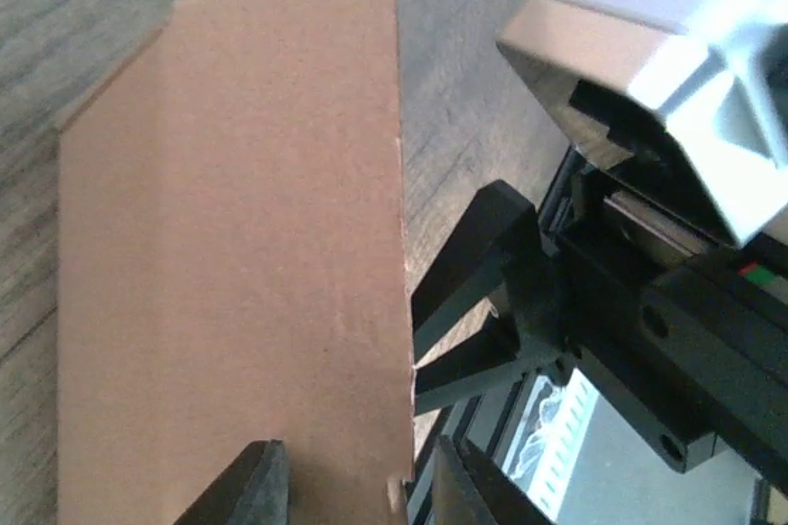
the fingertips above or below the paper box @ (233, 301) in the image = below
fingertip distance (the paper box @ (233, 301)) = 0.042m
